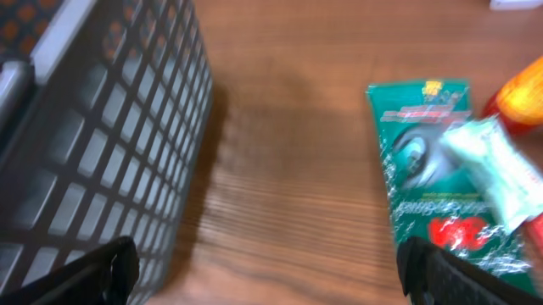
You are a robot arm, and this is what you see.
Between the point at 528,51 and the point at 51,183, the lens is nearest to the point at 51,183.
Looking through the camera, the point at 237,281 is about 33.2 centimeters away.
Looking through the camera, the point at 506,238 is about 30.3 centimeters away.
